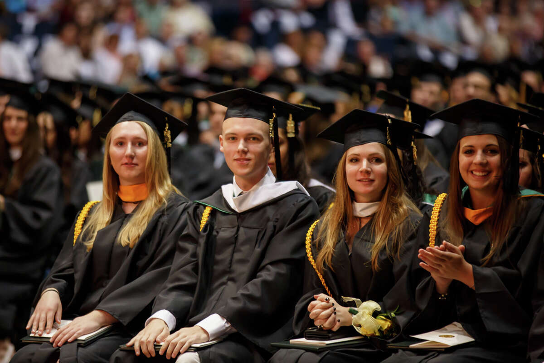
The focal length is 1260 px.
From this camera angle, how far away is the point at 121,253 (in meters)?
7.91

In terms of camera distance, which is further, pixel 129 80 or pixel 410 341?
pixel 129 80

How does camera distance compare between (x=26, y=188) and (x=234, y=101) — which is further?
(x=26, y=188)

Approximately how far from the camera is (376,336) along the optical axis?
6.43 m

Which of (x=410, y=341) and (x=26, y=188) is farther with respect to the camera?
(x=26, y=188)

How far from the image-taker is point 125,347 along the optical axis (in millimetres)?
6781

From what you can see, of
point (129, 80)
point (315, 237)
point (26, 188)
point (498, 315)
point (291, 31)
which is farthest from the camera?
point (291, 31)

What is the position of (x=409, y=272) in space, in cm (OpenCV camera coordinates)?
(72, 48, 661)

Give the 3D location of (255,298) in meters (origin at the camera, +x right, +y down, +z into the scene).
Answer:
(-0.09, 0.64, 6.93)

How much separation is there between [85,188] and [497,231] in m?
7.23

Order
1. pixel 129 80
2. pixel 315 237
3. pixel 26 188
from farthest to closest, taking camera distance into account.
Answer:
pixel 129 80 → pixel 26 188 → pixel 315 237

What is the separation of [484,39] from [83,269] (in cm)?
2099

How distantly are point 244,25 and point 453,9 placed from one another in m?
4.89

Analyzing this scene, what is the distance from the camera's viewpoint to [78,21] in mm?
22969

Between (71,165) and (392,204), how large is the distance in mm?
6415

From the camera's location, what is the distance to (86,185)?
42.2ft

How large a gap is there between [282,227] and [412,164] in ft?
3.02

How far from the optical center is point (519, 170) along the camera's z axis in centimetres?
728

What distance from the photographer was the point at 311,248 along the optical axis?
7.21m

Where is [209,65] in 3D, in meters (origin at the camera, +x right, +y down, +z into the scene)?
(-1.19, -2.21, 24.08)

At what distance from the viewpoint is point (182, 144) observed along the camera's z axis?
16.3 metres

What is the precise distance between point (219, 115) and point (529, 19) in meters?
16.5

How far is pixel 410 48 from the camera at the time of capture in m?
25.4
